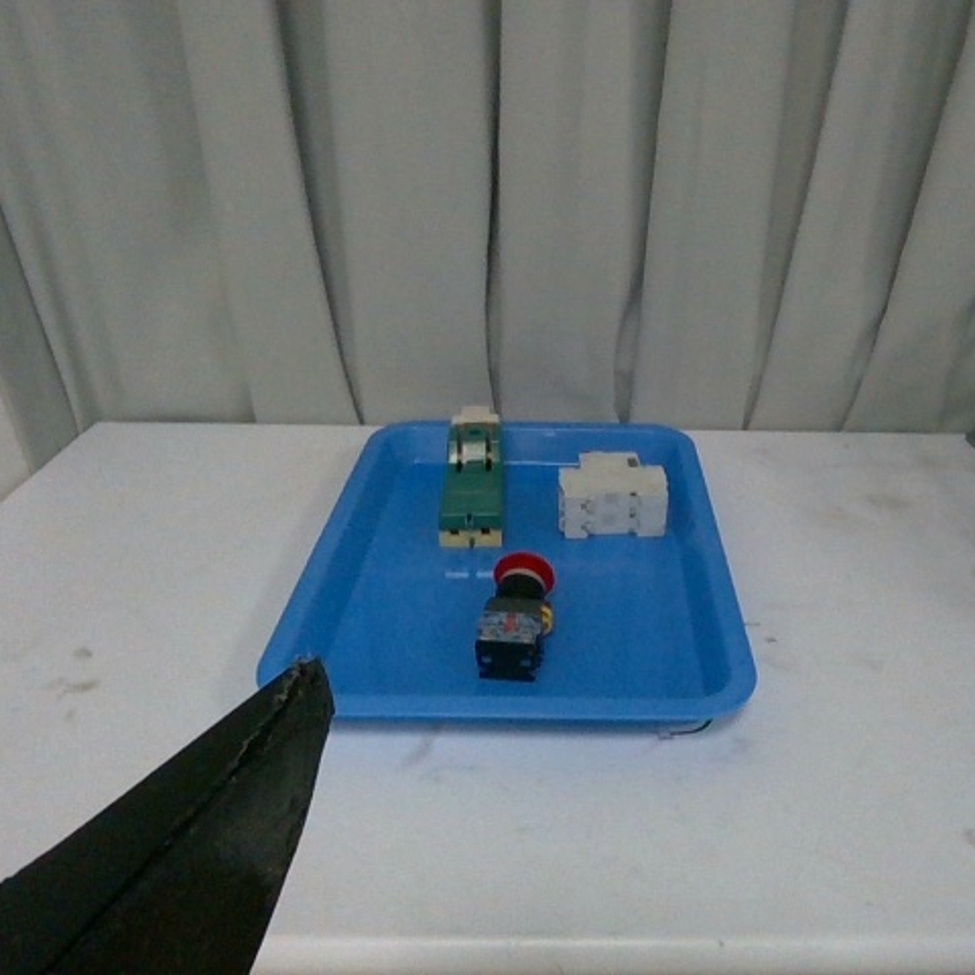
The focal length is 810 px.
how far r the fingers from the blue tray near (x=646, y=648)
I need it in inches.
16.1 in
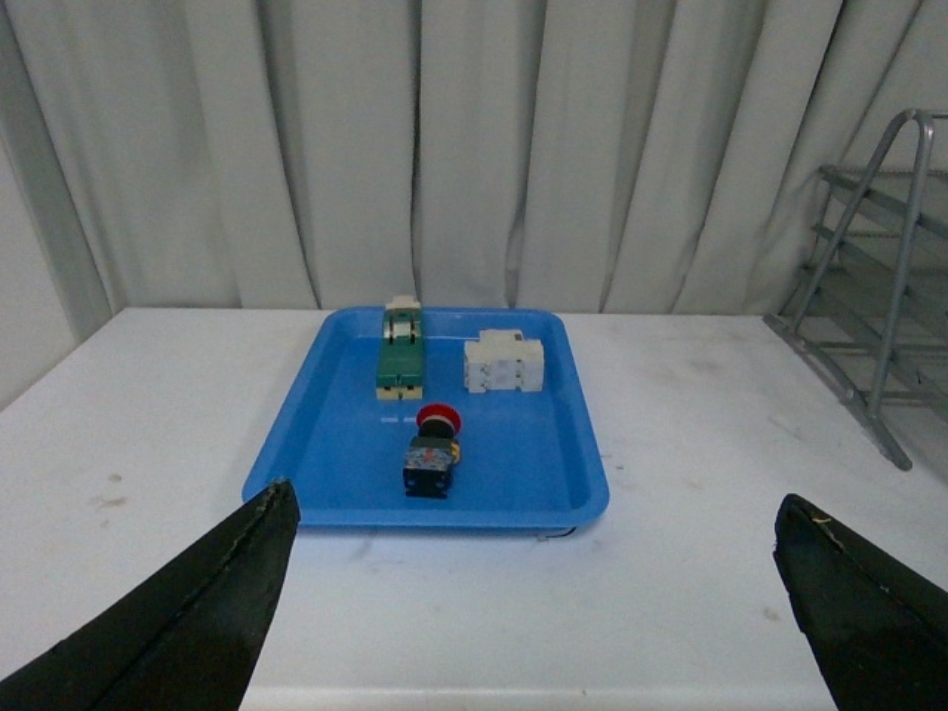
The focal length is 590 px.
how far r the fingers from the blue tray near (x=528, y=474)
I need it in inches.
16.0 in
